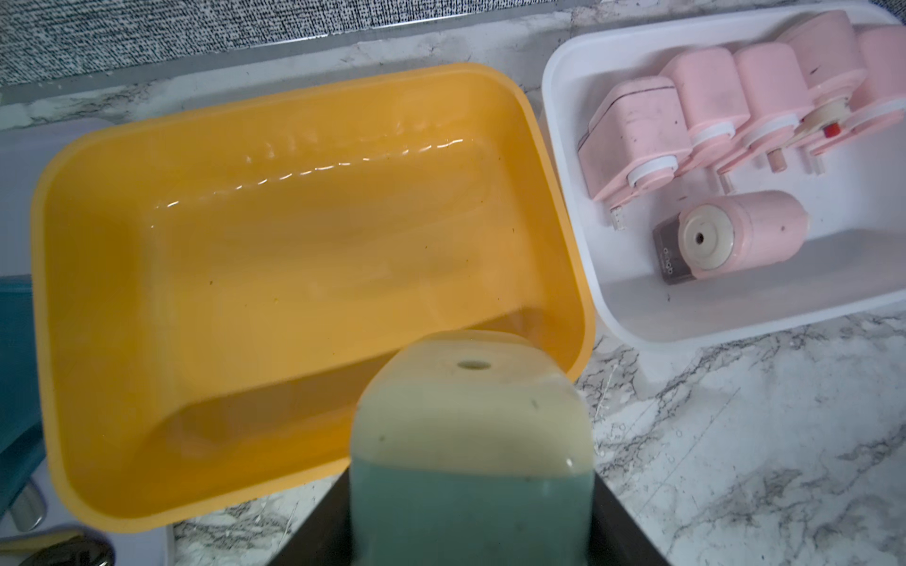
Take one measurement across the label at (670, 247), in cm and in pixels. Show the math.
Physical size ≈ 5.5 cm
Endpoints: (664, 221), (680, 282)
Size in the image = √((680 − 664)² + (282 − 221)²) = 63 px
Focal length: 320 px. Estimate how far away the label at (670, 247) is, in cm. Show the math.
Depth = focal length × physical size / size in the image = 320 × 5.5 / 63 = 27.9 cm
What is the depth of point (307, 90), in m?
0.24
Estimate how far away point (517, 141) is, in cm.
26.6
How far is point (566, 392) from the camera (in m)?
0.07
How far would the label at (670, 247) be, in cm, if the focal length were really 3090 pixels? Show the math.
Depth = focal length × physical size / size in the image = 3090 × 5.5 / 63 = 269.8 cm
